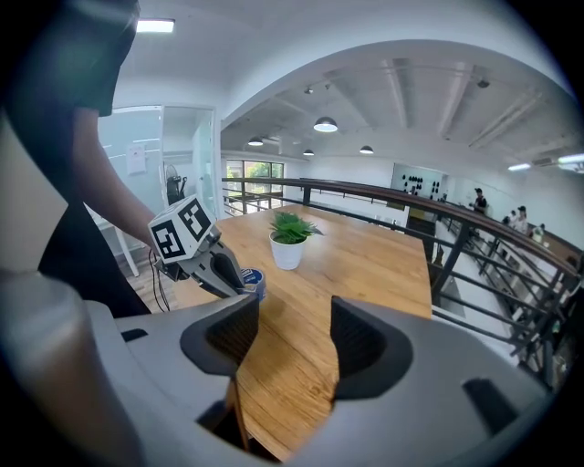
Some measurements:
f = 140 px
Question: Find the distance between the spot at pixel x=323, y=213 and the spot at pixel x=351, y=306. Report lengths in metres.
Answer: 0.96

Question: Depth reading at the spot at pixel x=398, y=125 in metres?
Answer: 3.55

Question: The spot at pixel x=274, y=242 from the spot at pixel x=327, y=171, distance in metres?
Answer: 7.22

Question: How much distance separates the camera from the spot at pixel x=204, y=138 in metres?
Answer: 2.29

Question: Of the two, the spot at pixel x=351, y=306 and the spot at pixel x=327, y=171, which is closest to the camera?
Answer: spot at pixel x=351, y=306

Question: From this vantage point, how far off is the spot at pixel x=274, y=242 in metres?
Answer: 0.36

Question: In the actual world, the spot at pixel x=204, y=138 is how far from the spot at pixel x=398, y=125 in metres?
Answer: 6.10

